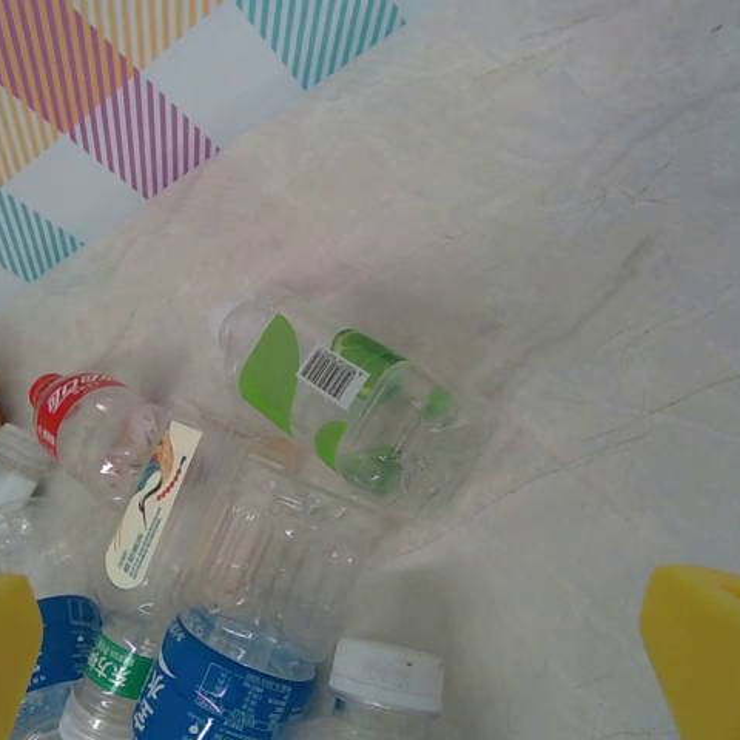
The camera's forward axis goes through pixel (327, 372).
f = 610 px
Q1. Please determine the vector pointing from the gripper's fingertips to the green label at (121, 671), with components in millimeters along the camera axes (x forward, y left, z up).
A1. (174, 93, -98)

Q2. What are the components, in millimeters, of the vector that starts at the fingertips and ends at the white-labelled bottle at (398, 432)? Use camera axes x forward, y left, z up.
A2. (142, -26, 12)

